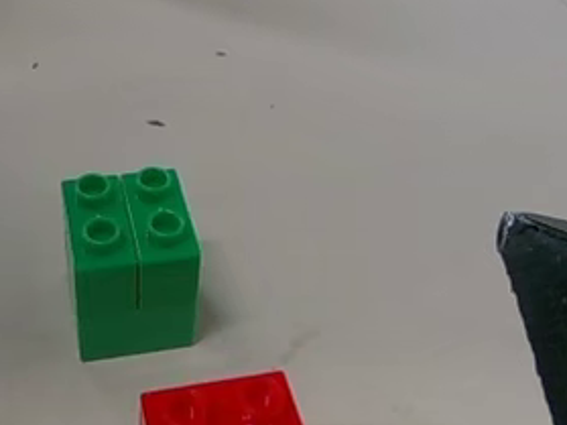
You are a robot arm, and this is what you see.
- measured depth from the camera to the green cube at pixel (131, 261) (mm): 178
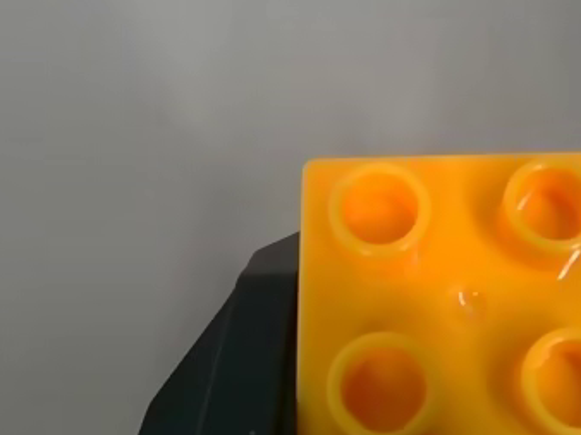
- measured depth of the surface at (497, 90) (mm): 125
